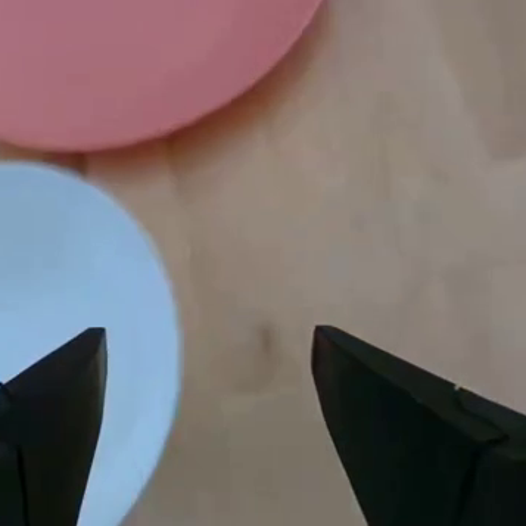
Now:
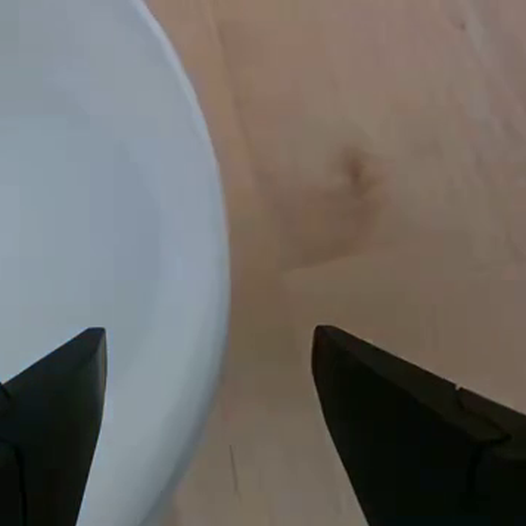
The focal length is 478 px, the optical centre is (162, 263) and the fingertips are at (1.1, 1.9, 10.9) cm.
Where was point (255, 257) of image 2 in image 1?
[203, 386]
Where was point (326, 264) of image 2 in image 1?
[248, 394]
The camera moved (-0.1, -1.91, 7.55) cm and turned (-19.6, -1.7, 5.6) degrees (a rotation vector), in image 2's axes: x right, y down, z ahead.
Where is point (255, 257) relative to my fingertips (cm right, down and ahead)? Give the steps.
In image 1: (203, 386)
Lens distortion: small
Without the rotation = (203, 386) rotated by (19.6, 1.7, -5.6) degrees = (220, 215)
Parallax in y = 215 - 257 = -42 px
Pixels from centre = 215 - 263 = -48 px
Depth = (focal length * move down - pixels from centre * move ahead) / parallax = (478 * (-1.91) - (-48) * 7.55) / (-42) = (-912.98 - (-362.4)) / (-42) = -550.58 / (-42) = 13.1 cm
Right of the camera = (x - centre x) * depth / focal length = (255 - 162) * 13.1 / 478 = 2.5 cm
Down from the camera = (y - centre y) * depth / focal length = (257 - 263) * 13.1 / 478 = -0.2 cm
From the fingertips = (right, down, depth) - fingertips = (2.5, -0.2, 13.1) - (1.1, 1.9, 10.9) = (1.4, -2.1, 2.2) cm
Between the fingers? no
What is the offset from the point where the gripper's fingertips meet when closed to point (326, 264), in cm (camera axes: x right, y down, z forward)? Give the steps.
In image 1: (248, 394)
Lens distortion: small
Without the rotation = (248, 394) rotated by (19.6, 1.7, -5.6) degrees = (264, 218)
Parallax in x = 264 - 326 = -62 px
Pixels from centre = 264 - 162 = 102 px
Depth = (focal length * move right - pixels from centre * move ahead) / parallax = (478 * (-0.1) - 102 * 7.55) / (-62) = (-47.8 - 770.1) / (-62) = -817.9 / (-62) = 13.2 cm
Right of the camera = (x - centre x) * depth / focal length = (326 - 162) * 13.2 / 478 = 4.5 cm
Down from the camera = (y - centre y) * depth / focal length = (264 - 263) * 13.2 / 478 = 0.0 cm
From the fingertips = (right, down, depth) - fingertips = (4.5, 0.0, 13.2) - (1.1, 1.9, 10.9) = (3.4, -1.9, 2.3) cm
Between the fingers? no
